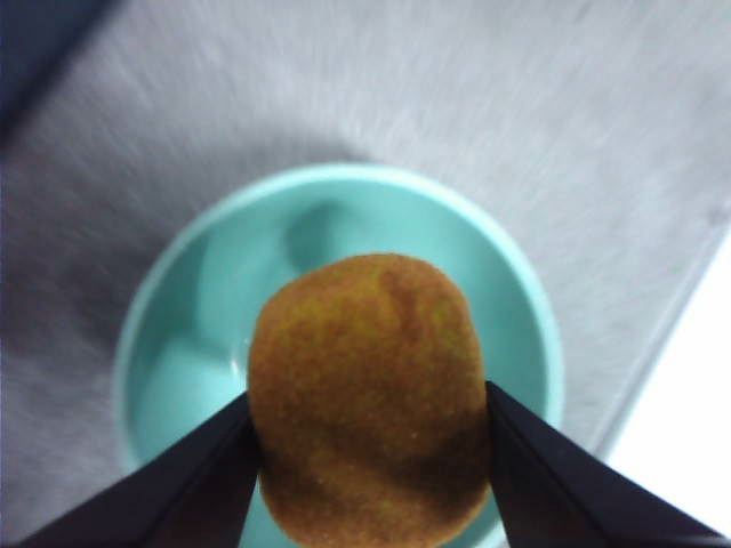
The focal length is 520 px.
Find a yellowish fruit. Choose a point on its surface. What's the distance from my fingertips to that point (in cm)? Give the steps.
Where the fingertips would meet: at (378, 399), depth ≈ 12.3 cm
Yellowish fruit: at (366, 393), depth ≈ 10.0 cm
Ahead = object depth - fingertip depth = 10.0 - 12.3 = -2.3 cm
Right of the fingertips ≈ -0.3 cm
Down from the fingertips ≈ -0.7 cm
Total distance = sqrt(ahead^2 + right^2 + down^2) = sqrt((-2.3)^2 + (-0.3)^2 + (-0.7)^2) = 2.4 cm
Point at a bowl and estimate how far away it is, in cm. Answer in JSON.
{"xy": [171, 377], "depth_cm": 16.0}
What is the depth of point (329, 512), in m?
0.10
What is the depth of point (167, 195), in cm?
18.9
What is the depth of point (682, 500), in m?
0.23
